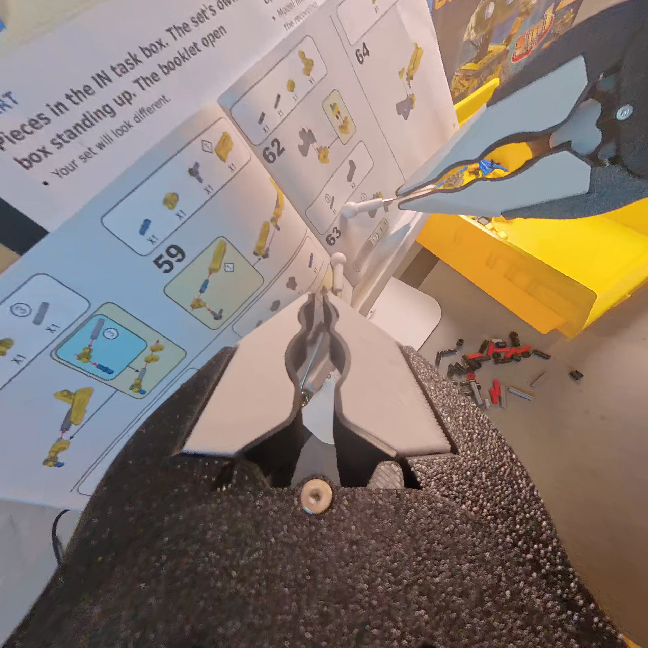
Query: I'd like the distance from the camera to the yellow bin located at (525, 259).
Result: About 0.251 m from the camera.
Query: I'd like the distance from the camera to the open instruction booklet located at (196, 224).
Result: About 0.116 m from the camera.
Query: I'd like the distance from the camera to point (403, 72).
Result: About 0.188 m from the camera.
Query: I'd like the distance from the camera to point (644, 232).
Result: About 0.327 m from the camera.
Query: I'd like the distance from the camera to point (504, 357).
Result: About 0.303 m from the camera.
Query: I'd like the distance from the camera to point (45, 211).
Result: About 0.097 m from the camera.
